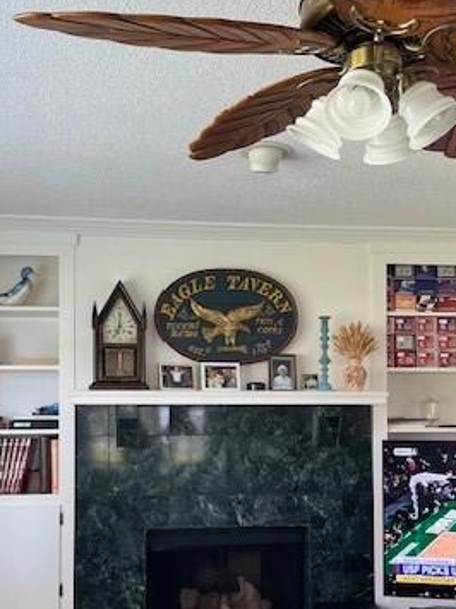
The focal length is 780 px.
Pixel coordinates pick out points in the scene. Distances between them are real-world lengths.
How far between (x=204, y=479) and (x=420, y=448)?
1.15m

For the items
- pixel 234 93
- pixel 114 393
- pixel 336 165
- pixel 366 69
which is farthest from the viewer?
pixel 114 393

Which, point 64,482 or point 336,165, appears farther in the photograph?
point 64,482

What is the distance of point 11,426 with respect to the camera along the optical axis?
4.16 meters

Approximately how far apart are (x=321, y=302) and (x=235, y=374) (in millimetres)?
643

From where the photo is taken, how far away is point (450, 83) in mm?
1646

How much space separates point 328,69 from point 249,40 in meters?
0.25

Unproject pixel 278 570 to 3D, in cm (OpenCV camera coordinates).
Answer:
(29, 151, 430)

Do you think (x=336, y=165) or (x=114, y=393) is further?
(x=114, y=393)

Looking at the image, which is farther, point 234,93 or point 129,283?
point 129,283

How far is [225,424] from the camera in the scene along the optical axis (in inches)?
164

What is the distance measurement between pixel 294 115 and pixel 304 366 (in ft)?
8.85

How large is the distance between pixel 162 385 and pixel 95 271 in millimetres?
714

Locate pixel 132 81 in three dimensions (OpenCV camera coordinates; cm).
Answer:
(-29, -67, 247)

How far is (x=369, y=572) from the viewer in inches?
164

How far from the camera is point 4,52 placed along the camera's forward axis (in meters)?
2.29

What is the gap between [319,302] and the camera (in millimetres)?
4430

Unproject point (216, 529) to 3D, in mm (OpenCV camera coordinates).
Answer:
(-60, 1209, 4108)

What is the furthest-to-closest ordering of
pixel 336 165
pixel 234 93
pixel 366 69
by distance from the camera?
pixel 336 165, pixel 234 93, pixel 366 69

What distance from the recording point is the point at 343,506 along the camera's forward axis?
4.20 m

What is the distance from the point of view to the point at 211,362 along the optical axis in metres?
4.28

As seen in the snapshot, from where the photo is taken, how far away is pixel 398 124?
157 cm

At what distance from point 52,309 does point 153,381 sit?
663 mm
